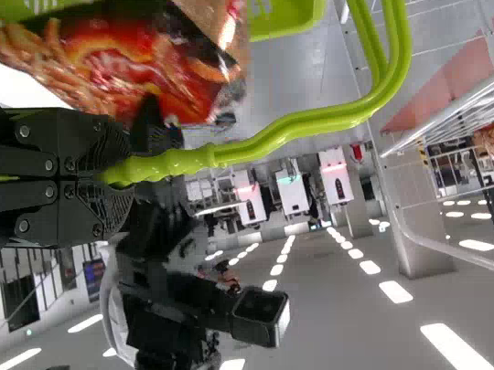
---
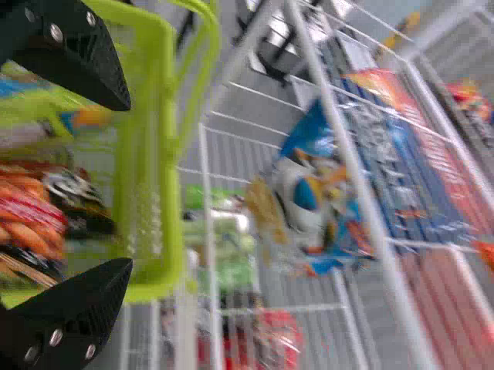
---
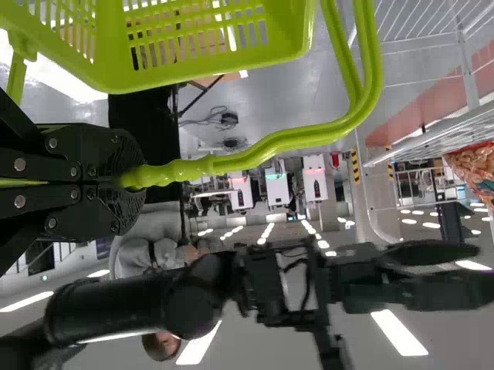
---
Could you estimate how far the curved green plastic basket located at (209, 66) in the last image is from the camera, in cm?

35.6 cm

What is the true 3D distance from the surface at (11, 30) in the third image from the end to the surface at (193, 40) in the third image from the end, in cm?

13.6 cm

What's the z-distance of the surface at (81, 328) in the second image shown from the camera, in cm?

11.1 cm

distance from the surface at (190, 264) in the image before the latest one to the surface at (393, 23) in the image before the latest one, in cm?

202.9 cm

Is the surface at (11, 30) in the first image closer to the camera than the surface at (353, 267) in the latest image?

yes

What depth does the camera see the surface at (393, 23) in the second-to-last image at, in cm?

192.9 cm

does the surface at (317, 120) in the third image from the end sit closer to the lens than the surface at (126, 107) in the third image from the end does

yes

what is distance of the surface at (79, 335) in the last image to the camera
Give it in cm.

36.2 cm

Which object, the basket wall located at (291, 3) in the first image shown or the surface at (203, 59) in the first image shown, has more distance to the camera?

the basket wall located at (291, 3) in the first image shown

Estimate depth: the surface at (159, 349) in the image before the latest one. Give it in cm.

65.6 cm

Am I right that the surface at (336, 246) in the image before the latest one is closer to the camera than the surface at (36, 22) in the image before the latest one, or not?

no

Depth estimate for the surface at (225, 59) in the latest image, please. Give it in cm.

35.3 cm

